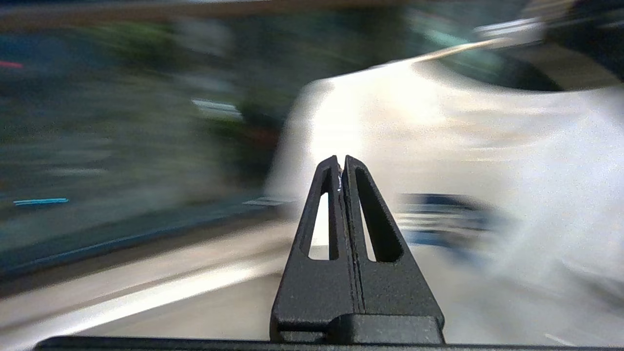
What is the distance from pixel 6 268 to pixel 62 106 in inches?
24.09

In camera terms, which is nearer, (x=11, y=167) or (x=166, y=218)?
(x=11, y=167)

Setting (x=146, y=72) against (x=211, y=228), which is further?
(x=211, y=228)

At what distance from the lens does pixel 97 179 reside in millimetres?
890

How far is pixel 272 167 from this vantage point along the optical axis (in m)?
1.100

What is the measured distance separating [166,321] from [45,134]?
758 millimetres

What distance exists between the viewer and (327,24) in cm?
83.5

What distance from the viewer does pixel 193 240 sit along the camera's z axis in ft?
3.772

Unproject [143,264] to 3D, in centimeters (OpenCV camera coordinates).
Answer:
(-58.5, 30.0, 108.0)

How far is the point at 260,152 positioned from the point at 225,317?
0.636 metres

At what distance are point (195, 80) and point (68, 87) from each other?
0.278 metres

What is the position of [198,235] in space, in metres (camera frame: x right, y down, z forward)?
(-0.422, 0.211, 1.160)

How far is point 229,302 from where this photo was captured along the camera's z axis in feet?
3.912

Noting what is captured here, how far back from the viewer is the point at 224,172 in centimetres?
103.5

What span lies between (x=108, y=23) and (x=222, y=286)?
925 millimetres

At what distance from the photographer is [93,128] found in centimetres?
79.7

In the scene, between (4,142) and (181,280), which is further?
(181,280)

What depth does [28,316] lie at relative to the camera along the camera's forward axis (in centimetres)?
95.3

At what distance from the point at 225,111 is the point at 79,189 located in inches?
18.46

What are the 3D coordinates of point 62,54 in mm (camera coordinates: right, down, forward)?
(-540, -264, 674)

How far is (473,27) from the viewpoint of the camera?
3.285 feet
